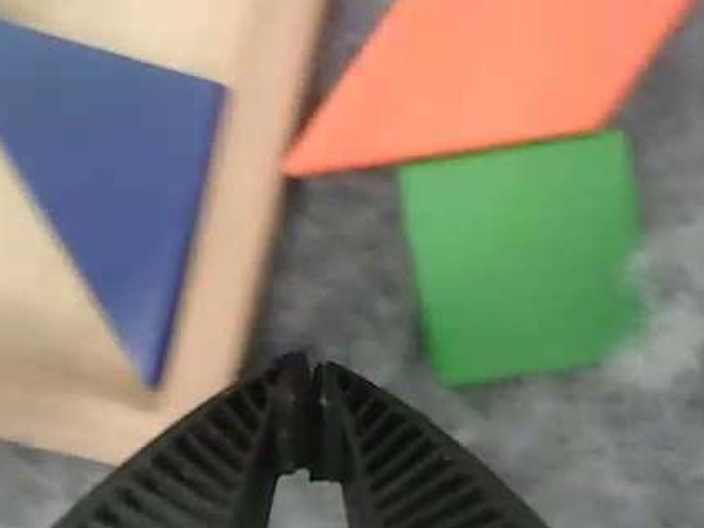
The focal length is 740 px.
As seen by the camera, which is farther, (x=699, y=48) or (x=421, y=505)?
(x=699, y=48)

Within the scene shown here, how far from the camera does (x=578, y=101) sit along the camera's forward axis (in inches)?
4.40

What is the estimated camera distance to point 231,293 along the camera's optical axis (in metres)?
0.115

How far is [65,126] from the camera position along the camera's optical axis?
114 millimetres

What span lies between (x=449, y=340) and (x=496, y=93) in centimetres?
3.8

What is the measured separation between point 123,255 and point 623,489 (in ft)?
0.300

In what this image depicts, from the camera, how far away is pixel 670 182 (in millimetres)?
121

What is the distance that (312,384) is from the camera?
0.397 ft

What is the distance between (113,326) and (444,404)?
2.16 inches

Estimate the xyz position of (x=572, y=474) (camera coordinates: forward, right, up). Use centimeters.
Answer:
(12.7, 3.8, -3.6)

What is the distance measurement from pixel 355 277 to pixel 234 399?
29 mm

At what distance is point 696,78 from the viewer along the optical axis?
0.120 meters

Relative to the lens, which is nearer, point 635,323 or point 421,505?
point 421,505

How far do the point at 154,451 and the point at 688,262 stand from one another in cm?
8.3

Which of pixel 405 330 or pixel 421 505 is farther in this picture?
pixel 405 330

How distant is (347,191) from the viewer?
12.2 cm

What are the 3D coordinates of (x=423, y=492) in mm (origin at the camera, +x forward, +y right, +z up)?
(93, 9, -28)

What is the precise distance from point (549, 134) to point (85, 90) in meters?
0.070

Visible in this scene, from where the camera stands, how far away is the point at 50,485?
128 mm

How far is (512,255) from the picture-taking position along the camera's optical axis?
114 mm

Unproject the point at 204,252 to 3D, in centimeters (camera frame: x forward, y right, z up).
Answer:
(11.5, -2.3, 0.2)
